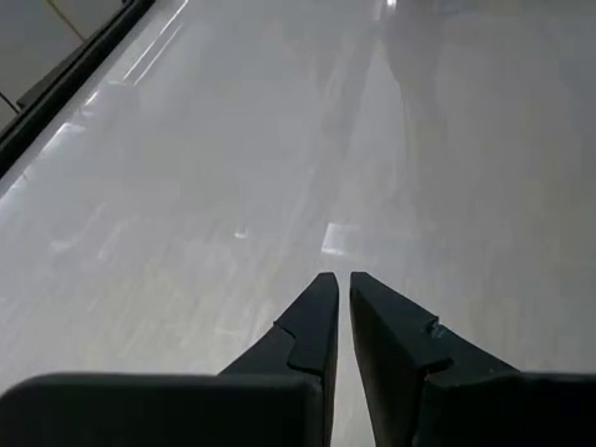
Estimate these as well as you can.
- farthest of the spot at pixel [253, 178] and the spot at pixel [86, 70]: The spot at pixel [86, 70].
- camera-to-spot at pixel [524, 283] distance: 29.7 cm.
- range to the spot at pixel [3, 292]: 32.3 cm.
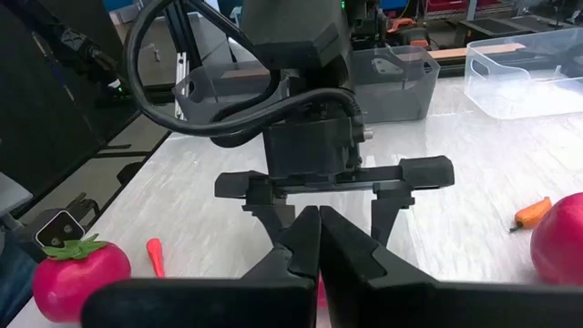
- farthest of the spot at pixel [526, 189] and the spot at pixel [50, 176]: The spot at pixel [50, 176].
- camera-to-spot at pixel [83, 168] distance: 212.0 cm.
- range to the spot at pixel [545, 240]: 21.3 cm.
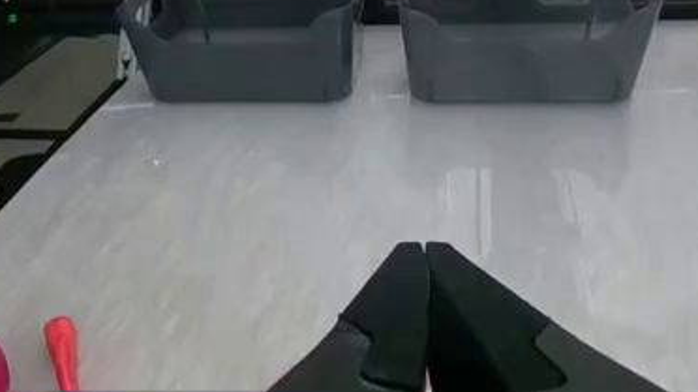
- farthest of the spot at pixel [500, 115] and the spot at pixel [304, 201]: The spot at pixel [500, 115].
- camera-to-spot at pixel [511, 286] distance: 33.1 cm.
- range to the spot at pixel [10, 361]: 32.0 cm.
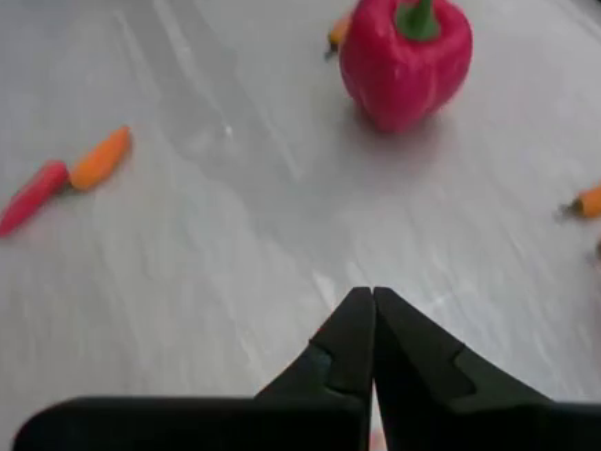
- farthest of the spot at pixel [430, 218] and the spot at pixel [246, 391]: The spot at pixel [430, 218].
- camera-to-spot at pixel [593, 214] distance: 26.3 cm.
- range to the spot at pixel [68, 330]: 24.3 cm.
